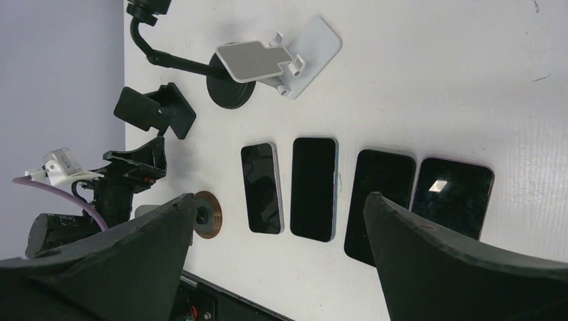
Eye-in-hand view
* **forward fingertip travel left to the black phone at (x=454, y=184) (cm):** 10
* **required lateral move for the black phone at (x=454, y=184):** right
